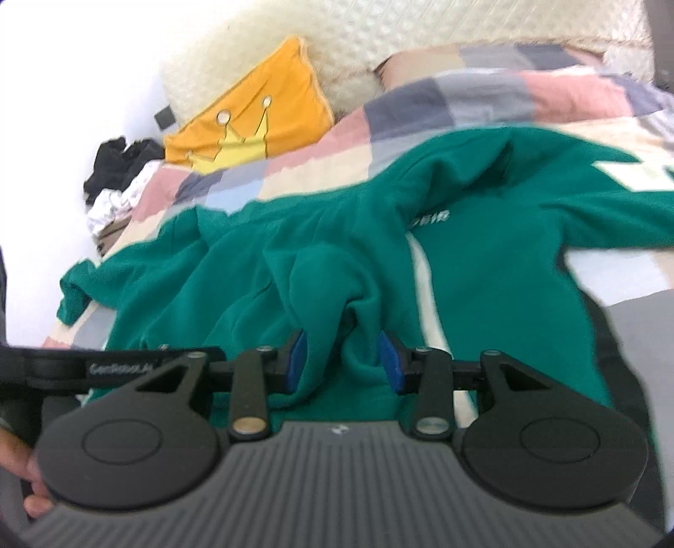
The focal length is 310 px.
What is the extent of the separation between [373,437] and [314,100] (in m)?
0.891

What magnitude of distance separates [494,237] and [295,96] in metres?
0.734

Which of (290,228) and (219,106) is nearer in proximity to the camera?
(290,228)

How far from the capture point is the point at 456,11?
0.647 meters

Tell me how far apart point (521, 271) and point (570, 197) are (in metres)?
0.136

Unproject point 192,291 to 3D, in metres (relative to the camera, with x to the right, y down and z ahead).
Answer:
(-0.177, 0.037, 0.341)

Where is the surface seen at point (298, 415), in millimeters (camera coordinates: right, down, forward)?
(-31, 111, 201)

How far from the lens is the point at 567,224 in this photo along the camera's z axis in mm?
231

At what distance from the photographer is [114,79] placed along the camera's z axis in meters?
1.004

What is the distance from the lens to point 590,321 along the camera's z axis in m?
0.158

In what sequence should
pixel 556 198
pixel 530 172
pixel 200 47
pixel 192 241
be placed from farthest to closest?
pixel 200 47, pixel 192 241, pixel 530 172, pixel 556 198

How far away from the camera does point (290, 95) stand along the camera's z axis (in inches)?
30.82

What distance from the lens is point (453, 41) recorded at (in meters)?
0.708

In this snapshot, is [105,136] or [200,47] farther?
[105,136]

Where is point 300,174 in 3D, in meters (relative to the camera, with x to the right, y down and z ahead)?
(-0.080, -0.171, 0.603)

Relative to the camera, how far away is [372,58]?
2.609ft

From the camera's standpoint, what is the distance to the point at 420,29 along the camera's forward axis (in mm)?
712

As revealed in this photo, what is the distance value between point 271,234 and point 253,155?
0.528 metres

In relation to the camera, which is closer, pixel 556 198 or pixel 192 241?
pixel 556 198

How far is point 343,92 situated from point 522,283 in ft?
2.842

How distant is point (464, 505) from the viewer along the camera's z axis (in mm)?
34

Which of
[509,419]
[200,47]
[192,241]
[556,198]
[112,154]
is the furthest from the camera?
[112,154]

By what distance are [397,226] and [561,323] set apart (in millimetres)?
169
